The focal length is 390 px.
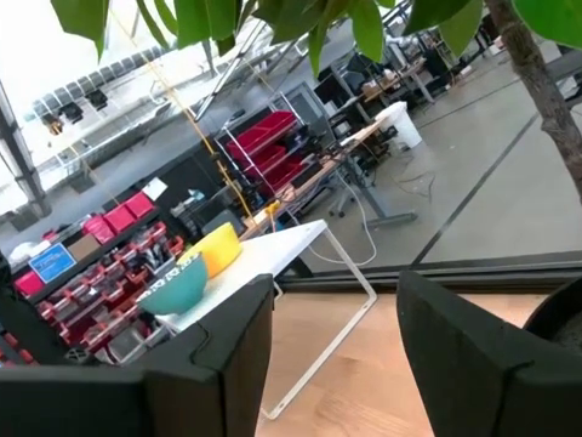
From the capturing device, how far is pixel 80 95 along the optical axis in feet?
12.676

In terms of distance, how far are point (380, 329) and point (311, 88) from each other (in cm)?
445.0

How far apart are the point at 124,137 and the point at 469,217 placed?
138.75 inches

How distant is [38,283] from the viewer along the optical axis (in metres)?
1.981

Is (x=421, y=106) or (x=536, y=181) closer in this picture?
(x=536, y=181)

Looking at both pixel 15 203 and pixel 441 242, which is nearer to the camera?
pixel 441 242

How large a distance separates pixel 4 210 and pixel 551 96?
14.869 feet

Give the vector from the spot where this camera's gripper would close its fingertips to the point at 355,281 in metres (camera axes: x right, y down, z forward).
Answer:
(0.086, 0.074, 0.479)

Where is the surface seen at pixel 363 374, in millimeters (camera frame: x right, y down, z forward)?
(78, 169, 422)

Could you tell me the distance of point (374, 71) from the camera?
480.3cm

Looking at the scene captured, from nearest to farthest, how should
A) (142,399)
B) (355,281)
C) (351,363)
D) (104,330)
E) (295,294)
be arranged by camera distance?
1. (142,399)
2. (351,363)
3. (355,281)
4. (295,294)
5. (104,330)

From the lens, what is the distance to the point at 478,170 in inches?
118.03

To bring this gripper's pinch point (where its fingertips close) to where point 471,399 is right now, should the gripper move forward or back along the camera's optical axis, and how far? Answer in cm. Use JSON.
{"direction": "back", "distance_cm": 4.1}

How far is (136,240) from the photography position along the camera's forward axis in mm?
2298

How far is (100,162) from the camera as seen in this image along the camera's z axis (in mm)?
4151

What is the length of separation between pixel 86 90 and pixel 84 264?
2435 mm

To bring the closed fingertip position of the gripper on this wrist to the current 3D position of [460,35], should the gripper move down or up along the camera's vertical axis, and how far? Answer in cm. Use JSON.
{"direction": "up", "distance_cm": 10.4}

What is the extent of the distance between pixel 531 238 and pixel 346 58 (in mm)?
3512

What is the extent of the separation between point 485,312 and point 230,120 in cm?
456.7

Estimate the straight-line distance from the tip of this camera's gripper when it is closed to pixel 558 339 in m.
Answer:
0.157

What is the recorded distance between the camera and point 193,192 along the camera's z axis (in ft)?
14.231

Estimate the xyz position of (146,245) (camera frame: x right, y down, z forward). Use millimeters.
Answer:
(-849, 160, 2305)

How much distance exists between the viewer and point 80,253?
7.020ft

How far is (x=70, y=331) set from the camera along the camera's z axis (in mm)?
2153

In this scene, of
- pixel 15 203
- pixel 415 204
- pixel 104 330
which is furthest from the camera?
pixel 15 203

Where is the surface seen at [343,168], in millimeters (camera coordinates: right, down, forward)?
(463, -440, 3450)

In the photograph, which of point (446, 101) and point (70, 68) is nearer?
point (70, 68)
